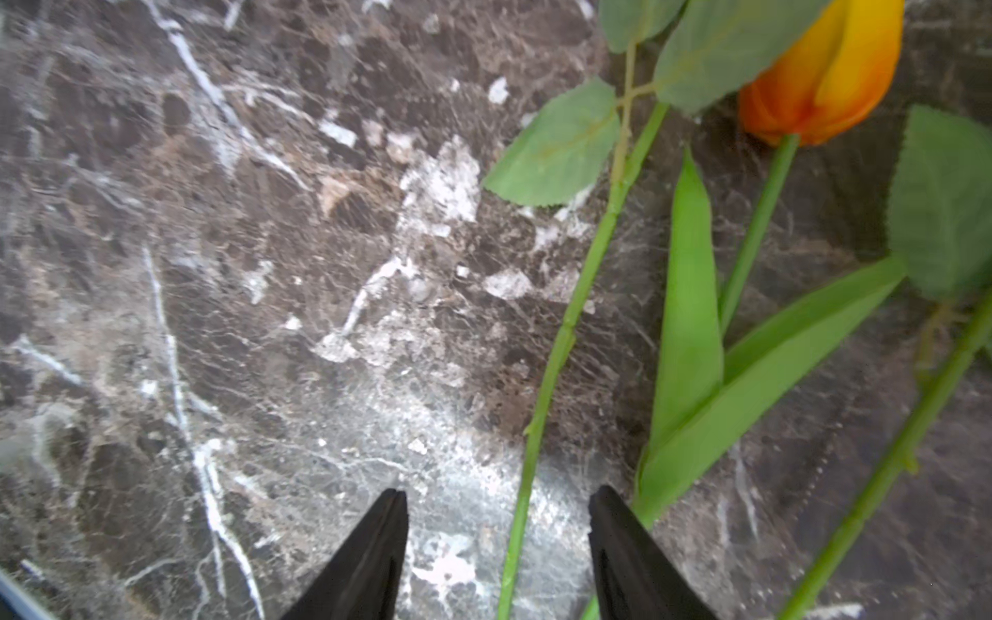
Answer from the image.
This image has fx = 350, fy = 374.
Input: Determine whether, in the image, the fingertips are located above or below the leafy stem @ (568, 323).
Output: below
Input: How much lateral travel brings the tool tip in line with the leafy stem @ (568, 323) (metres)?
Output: 0.028 m to the right
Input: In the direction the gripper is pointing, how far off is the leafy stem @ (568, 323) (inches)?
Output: 2.2 in
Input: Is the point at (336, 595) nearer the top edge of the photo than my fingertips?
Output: no
